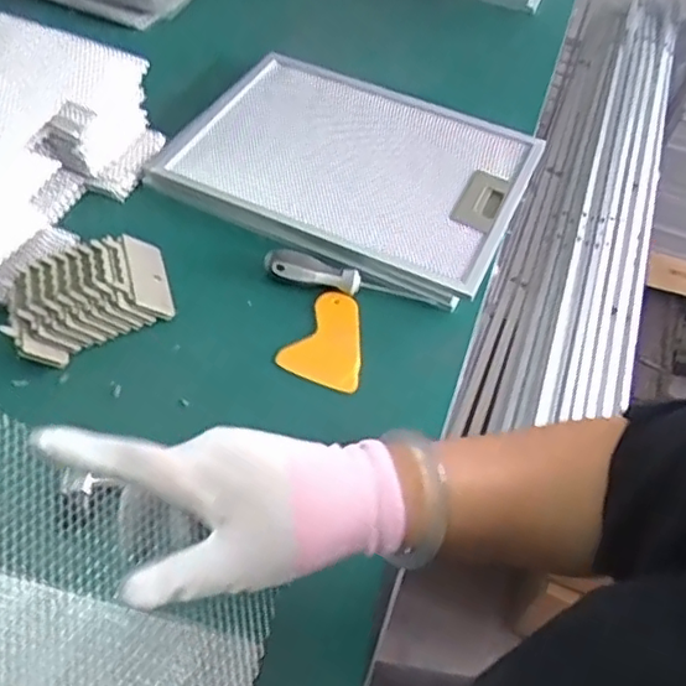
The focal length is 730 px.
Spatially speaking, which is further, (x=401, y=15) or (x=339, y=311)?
(x=401, y=15)

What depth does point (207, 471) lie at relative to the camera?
0.355 metres

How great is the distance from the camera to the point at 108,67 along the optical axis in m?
0.701

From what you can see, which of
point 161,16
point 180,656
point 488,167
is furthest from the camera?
point 161,16

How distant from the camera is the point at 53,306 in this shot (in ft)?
1.932

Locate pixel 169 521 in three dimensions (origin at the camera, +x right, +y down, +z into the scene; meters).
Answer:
(-0.092, 0.095, 0.386)

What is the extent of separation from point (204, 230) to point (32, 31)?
26.0 cm

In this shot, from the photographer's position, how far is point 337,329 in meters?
0.653

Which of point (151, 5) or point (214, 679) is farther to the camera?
point (151, 5)

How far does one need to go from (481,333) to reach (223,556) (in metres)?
0.623

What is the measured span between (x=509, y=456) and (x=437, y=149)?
19.20 inches

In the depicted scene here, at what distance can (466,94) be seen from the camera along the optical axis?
49.65 inches

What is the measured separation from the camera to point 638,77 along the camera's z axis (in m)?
1.323

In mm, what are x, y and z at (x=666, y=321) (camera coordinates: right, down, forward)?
(513, -34, 1176)

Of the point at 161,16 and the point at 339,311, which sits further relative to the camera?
the point at 161,16

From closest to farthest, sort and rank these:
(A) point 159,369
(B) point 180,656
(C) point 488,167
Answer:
1. (B) point 180,656
2. (A) point 159,369
3. (C) point 488,167

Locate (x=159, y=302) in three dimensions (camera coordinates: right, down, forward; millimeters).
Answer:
(-160, -35, 633)

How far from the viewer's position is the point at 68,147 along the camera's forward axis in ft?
2.243

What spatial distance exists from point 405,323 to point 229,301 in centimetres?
16.2

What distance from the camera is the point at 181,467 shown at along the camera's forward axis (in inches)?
13.87

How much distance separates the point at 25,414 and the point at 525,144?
565 millimetres

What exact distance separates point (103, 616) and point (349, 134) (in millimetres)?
638

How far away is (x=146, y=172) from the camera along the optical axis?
2.405ft
